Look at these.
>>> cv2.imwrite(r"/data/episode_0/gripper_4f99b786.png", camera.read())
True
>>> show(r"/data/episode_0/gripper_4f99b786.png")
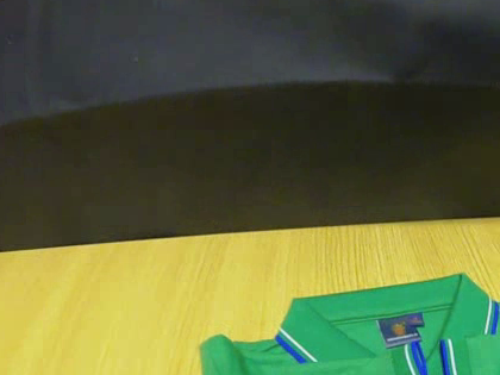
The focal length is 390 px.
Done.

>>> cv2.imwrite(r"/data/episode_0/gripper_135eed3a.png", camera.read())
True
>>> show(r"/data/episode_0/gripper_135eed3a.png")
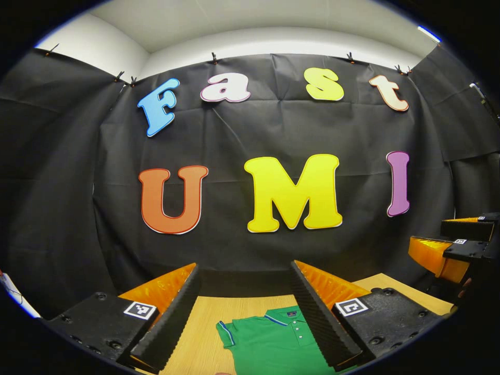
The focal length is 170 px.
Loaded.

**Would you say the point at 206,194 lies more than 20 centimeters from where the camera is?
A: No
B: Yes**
B: Yes

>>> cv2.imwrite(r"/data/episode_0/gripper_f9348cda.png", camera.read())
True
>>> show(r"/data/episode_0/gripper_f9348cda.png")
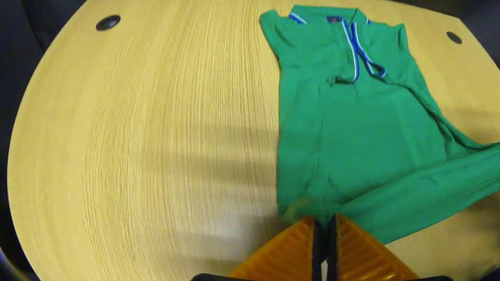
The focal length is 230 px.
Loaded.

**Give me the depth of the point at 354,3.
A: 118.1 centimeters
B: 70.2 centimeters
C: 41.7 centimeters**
C: 41.7 centimeters

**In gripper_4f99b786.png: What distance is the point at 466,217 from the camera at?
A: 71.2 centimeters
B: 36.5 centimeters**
B: 36.5 centimeters

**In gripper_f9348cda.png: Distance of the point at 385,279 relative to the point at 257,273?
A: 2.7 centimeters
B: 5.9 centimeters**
B: 5.9 centimeters

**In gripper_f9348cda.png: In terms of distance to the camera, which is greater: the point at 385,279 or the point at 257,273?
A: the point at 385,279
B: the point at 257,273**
B: the point at 257,273

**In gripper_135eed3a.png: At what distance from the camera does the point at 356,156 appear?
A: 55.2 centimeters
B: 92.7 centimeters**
A: 55.2 centimeters

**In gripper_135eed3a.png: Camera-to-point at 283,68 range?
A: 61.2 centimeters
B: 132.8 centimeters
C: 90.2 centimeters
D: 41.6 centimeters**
A: 61.2 centimeters

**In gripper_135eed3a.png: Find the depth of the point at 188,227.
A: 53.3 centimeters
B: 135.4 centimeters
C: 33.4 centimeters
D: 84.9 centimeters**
A: 53.3 centimeters

